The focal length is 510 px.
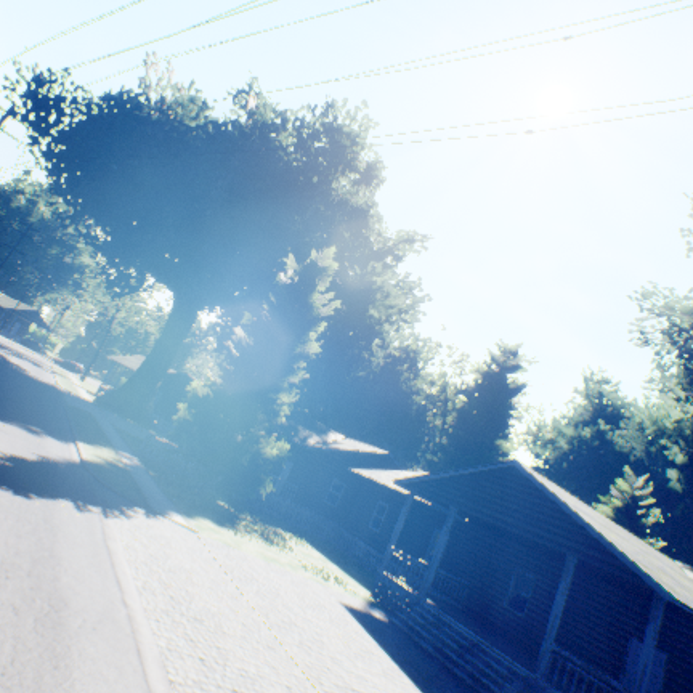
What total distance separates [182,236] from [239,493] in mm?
26847

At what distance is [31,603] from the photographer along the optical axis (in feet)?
23.4

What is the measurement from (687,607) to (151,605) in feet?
42.2

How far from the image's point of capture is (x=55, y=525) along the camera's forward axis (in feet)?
34.6

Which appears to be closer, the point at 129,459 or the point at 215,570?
the point at 215,570

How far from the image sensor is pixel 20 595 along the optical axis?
7173 mm

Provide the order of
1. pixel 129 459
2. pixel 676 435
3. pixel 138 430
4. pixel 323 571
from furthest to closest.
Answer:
pixel 138 430 → pixel 676 435 → pixel 129 459 → pixel 323 571

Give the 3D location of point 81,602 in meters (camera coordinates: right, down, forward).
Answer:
(-4.05, 3.82, 7.95)

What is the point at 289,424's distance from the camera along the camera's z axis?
114 feet

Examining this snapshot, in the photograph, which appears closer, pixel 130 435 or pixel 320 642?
pixel 320 642

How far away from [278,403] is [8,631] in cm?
1808

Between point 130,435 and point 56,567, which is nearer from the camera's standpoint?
point 56,567

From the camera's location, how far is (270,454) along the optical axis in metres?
24.3

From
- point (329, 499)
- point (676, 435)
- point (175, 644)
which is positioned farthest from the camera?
point (329, 499)

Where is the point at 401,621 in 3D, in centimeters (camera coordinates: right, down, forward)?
(180, 939, 1912)

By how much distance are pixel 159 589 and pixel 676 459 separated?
82.8 ft

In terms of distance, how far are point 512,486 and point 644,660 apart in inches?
237

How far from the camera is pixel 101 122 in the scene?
4087 centimetres

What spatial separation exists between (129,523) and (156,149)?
38.8 meters

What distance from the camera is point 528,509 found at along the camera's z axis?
18.4 meters

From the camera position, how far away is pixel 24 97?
127ft

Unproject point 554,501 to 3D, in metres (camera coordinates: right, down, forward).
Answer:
(6.65, 4.89, 17.86)

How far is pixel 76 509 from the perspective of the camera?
12.3 metres
